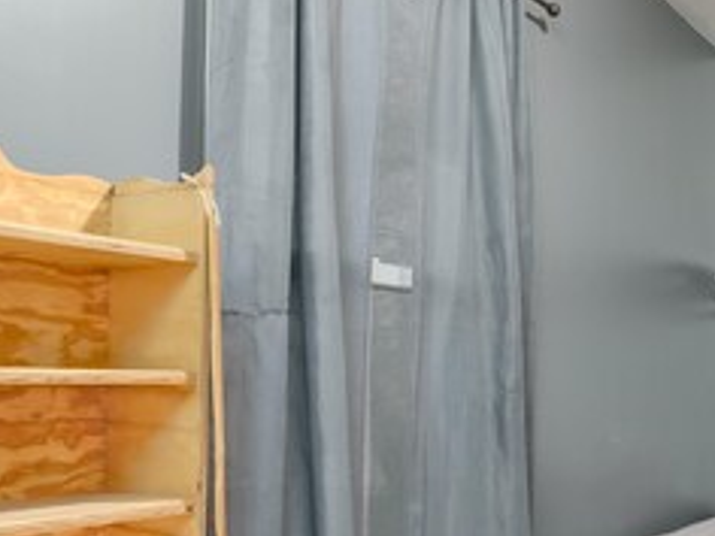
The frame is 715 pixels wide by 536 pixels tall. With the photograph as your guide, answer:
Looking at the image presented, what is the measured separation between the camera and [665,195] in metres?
3.80

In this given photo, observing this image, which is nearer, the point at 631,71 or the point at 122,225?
the point at 122,225

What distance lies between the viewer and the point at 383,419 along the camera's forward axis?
249cm

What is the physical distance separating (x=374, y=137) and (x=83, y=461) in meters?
0.88

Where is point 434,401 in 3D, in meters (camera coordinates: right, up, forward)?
(0.18, -0.31, 2.45)

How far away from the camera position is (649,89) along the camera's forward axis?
3.74 meters

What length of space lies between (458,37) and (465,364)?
2.56 feet

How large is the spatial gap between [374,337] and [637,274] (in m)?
1.44

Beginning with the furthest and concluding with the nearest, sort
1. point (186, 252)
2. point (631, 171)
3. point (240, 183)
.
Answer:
point (631, 171)
point (240, 183)
point (186, 252)

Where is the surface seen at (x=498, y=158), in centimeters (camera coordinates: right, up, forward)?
(35, 27, 265)

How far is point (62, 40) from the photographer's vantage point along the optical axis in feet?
5.86

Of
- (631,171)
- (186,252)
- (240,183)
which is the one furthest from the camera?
(631,171)

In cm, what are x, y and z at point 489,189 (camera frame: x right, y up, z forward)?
(33, 19, 264)

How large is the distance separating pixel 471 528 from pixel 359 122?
3.27 ft

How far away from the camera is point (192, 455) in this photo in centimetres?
162

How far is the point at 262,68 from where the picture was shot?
1.97 m

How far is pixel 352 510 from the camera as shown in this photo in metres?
2.04

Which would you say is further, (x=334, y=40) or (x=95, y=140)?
(x=334, y=40)

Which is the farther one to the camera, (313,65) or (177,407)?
(313,65)

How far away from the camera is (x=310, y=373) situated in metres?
2.01

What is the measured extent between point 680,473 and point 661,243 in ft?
2.90

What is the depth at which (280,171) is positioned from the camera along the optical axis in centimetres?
198

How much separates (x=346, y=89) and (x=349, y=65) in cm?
5
